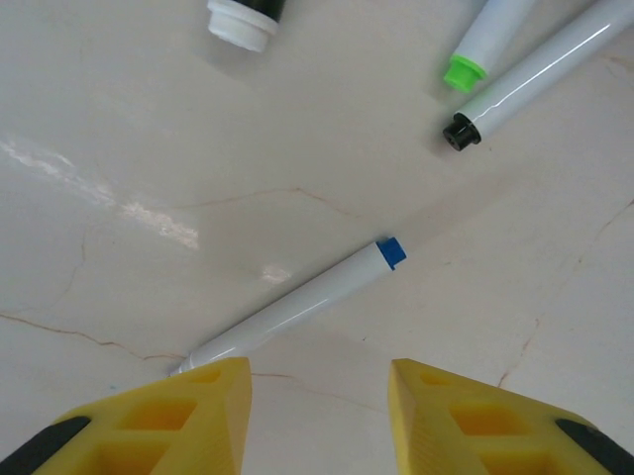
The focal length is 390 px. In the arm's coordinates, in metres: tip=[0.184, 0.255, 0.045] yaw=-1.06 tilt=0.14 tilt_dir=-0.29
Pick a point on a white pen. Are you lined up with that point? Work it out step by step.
White pen: at (606, 19)
Spot straight below the gripper: (310, 311)
Offset right in the picture: about 0.071 m
Offset up in the picture: about 0.080 m
Picture right, in the arm's axes = (cos(yaw), sin(yaw)) = (cos(-1.06), sin(-1.06)) = (0.489, -0.872)
Picture up, in the arm's axes = (-sin(yaw), cos(yaw)) = (0.872, 0.489)
Move = offset right * picture right + offset up * picture up = 0.071 * (0.489, -0.872) + 0.080 * (0.872, 0.489) = (0.104, -0.023) m
New position = tip + move = (0.184, 0.255) + (0.104, -0.023) = (0.288, 0.232) m
Length of the move = sqrt(0.104^2 + (-0.023)^2) = 0.107 m
Lined up (within 0.02 m)? 0.107 >= 0.02, so no
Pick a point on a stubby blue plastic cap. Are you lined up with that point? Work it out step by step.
Stubby blue plastic cap: at (390, 247)
Spot straight below the gripper: (310, 311)
Offset right in the picture: about 0.024 m
Offset up in the picture: about 0.021 m
Picture right, in the arm's axes = (cos(yaw), sin(yaw)) = (cos(-1.06), sin(-1.06)) = (0.489, -0.872)
Picture up, in the arm's axes = (-sin(yaw), cos(yaw)) = (0.872, 0.489)
Move = offset right * picture right + offset up * picture up = 0.024 * (0.489, -0.872) + 0.021 * (0.872, 0.489) = (0.030, -0.011) m
New position = tip + move = (0.184, 0.255) + (0.030, -0.011) = (0.214, 0.244) m
Length of the move = sqrt(0.030^2 + (-0.011)^2) = 0.032 m
Lined up (within 0.02 m)? 0.032 >= 0.02, so no
